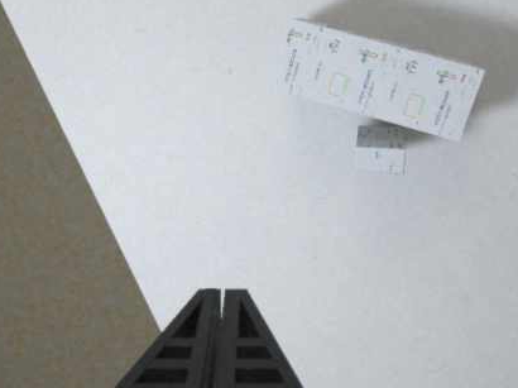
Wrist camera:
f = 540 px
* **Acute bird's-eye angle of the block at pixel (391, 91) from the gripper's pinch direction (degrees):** 14 deg
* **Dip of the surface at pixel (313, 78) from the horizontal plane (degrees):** 0 deg
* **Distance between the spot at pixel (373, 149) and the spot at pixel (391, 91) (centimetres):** 4.2 cm
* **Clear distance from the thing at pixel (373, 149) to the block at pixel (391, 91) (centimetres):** 1.4 cm
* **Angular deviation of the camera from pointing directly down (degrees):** 21 deg
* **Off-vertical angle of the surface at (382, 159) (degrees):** 90 deg
